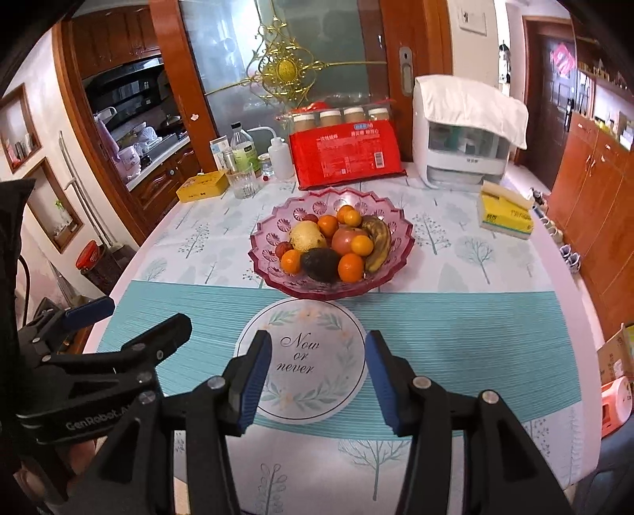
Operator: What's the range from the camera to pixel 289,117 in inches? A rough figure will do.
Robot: 21 in.
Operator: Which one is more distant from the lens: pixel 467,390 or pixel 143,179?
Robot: Pixel 143,179.
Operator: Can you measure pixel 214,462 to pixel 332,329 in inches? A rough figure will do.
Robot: 12 in.
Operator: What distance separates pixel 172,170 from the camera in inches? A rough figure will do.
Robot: 56 in.
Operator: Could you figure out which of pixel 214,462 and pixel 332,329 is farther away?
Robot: Pixel 332,329.
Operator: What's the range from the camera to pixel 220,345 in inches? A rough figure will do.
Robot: 14 in.
